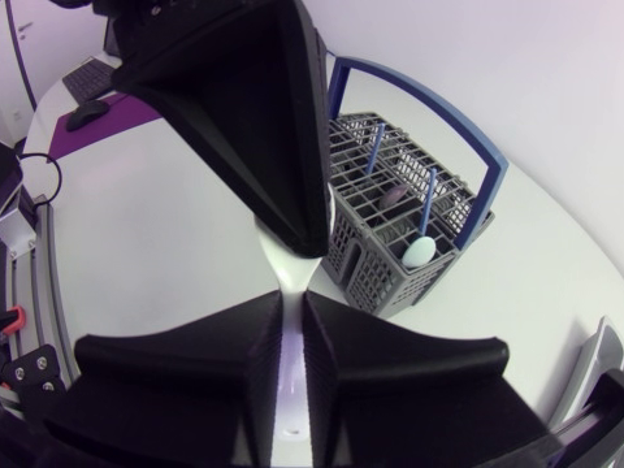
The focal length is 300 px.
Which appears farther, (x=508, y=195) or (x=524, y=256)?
(x=508, y=195)

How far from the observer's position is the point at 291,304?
0.101m

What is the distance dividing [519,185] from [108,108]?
38.19 inches

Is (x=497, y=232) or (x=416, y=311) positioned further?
(x=497, y=232)

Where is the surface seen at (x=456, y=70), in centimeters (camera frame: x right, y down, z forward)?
(36.7, -39.7, 58.9)

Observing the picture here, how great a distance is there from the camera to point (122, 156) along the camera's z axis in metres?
0.456

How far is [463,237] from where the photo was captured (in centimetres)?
23.1

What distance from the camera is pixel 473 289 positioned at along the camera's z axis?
1.163ft

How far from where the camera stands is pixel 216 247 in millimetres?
358

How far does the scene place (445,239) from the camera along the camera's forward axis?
0.246 m

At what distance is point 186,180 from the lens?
0.429 metres

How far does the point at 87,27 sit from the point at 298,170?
2.155 m

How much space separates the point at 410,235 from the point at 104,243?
383mm

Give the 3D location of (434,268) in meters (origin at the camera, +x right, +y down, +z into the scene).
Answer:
(0.109, 0.031, 0.245)

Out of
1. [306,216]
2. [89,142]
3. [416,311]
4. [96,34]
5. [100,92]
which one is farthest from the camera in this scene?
[96,34]

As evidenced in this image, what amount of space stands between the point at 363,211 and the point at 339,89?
0.494ft

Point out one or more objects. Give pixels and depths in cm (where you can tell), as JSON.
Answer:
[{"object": "thin white utensil", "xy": [287, 281], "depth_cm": 9.9}, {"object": "grey wire basket", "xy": [393, 228]}]

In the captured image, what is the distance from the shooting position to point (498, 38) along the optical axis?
453 mm
